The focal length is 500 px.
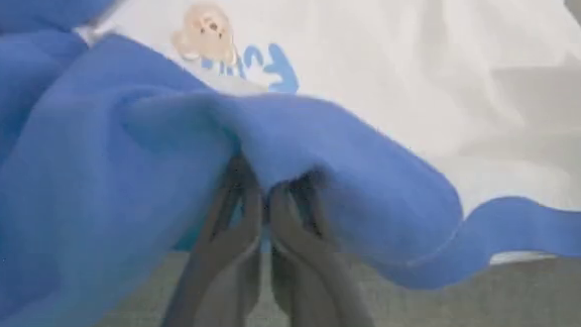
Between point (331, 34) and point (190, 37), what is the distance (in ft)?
0.23

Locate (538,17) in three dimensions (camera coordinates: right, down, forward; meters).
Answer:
(0.139, -0.083, 0.283)

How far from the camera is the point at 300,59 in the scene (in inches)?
8.18

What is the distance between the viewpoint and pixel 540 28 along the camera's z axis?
279 millimetres

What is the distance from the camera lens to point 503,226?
0.22 m

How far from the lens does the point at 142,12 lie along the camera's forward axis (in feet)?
0.56

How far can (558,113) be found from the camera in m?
0.25

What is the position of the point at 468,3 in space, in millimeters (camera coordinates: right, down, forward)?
(94, -85, 263)

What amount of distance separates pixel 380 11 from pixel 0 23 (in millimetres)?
166

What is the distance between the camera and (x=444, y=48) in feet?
0.81

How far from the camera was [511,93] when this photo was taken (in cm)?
25.4

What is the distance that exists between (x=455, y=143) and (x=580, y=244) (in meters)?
0.07

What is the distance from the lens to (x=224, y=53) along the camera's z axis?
0.616ft

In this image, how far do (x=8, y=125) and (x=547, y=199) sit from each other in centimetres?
21.9

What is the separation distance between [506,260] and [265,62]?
0.14 m

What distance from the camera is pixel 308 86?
20.6 cm

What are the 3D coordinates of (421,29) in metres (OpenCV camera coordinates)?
(0.064, -0.067, 0.246)
